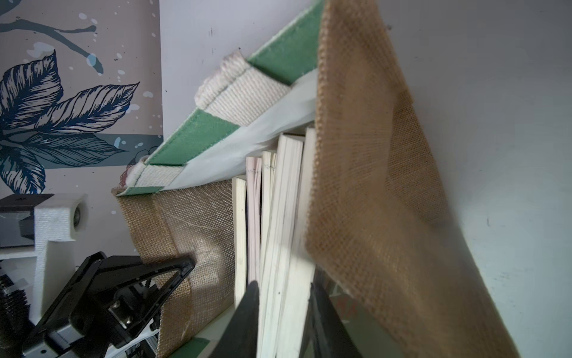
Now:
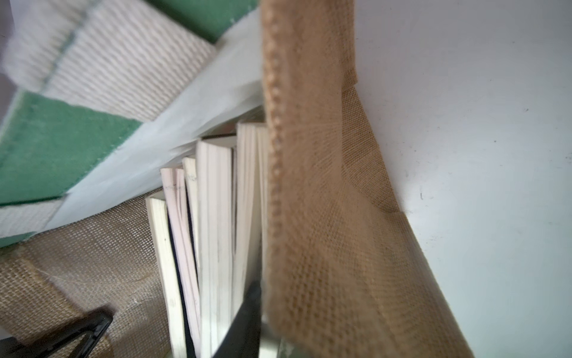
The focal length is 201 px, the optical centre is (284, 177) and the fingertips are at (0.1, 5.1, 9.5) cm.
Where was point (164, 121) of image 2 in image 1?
[252, 126]
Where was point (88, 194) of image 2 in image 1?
[196, 166]
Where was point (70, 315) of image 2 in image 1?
[170, 251]
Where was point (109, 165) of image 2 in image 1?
[213, 148]
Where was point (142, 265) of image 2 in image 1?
[215, 229]
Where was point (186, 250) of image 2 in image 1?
[255, 219]
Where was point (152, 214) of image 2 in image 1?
[235, 189]
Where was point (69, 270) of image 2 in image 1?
[174, 215]
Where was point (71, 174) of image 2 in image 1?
[194, 151]
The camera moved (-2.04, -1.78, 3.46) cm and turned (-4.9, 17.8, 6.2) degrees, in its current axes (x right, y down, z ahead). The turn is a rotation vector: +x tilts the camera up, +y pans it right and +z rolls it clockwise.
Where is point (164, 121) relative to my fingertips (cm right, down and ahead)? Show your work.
Same point in image 1: (252, 126)
Lens distortion: small, but non-square pixels can throw off triangulation
Estimated depth ≈ 7.9 cm
Right of the camera = (x - centre x) × depth / focal length = (164 - 284) × 7.9 / 201 = -4.7 cm
Down from the camera = (y - centre y) × depth / focal length = (121 - 177) × 7.9 / 201 = -2.2 cm
Offset = (right, down, depth) - fingertips = (-4.7, -2.2, 7.9) - (0.1, 5.1, 9.5) = (-4.8, -7.3, -1.6) cm
Would closing now pinch that exact spot? no
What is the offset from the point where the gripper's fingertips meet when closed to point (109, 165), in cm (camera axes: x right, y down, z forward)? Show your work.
Same point in image 1: (213, 148)
Lens distortion: small, but non-square pixels can throw off triangulation
Estimated depth ≈ 9.2 cm
Right of the camera = (x - centre x) × depth / focal length = (109 - 284) × 9.2 / 201 = -8.0 cm
Down from the camera = (y - centre y) × depth / focal length = (165 - 177) × 9.2 / 201 = -0.5 cm
Offset = (right, down, depth) - fingertips = (-8.0, -0.5, 9.2) - (0.1, 5.1, 9.5) = (-8.1, -5.6, -0.3) cm
Would closing now pinch that exact spot? no
